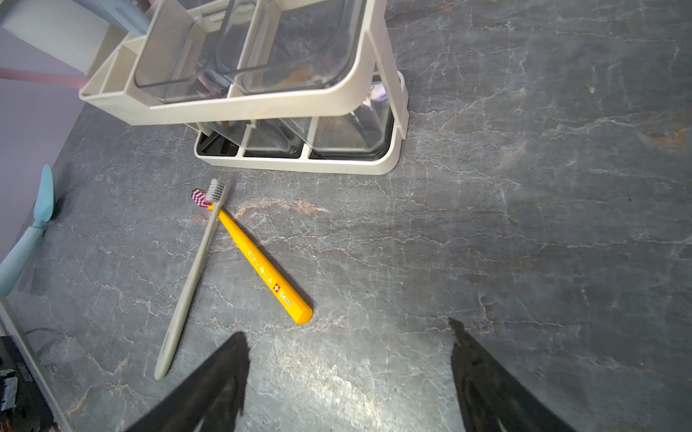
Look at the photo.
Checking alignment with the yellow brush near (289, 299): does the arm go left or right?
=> left
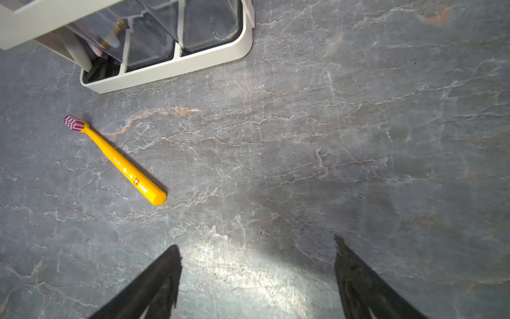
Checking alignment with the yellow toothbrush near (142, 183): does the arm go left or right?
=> left
